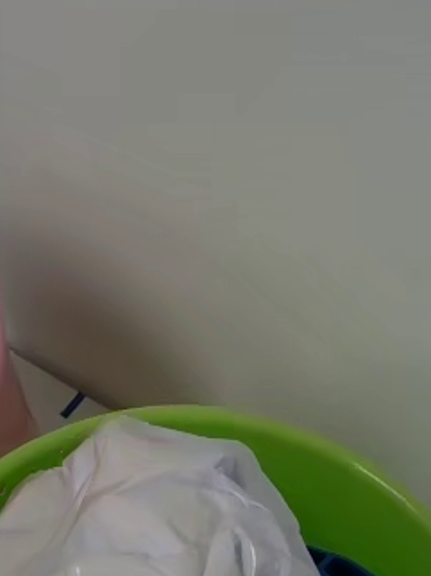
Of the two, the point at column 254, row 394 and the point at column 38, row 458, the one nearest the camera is the point at column 38, row 458.
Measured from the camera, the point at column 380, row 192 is 24.2 cm away.
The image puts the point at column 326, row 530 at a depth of 21.8 cm.
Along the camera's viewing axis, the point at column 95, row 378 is 44.3 cm out.
